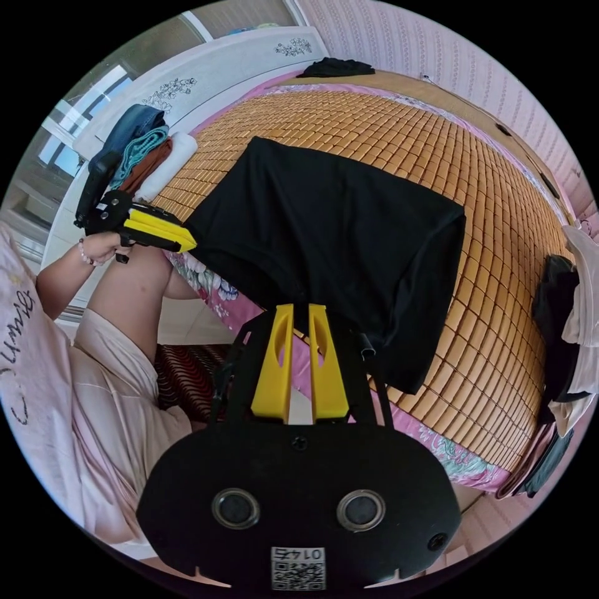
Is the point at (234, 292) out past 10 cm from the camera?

Yes.

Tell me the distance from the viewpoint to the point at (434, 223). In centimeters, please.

20.2 cm.

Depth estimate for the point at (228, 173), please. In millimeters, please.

316 mm.

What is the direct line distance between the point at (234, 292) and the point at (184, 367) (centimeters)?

27.4 cm.

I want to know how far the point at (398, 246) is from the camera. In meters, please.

0.212 m.

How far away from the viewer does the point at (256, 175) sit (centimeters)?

29.5 cm.

